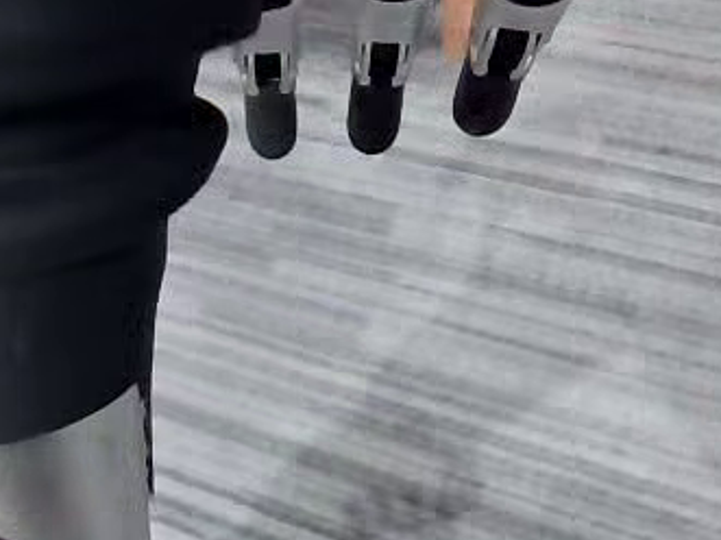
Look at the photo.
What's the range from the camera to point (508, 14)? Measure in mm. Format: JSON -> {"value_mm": 150}
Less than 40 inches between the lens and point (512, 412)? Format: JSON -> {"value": true}
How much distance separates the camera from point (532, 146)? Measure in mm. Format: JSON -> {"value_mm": 602}
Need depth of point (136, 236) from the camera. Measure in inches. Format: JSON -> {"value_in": 2.4}
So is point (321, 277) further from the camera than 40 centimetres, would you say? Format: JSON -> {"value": true}
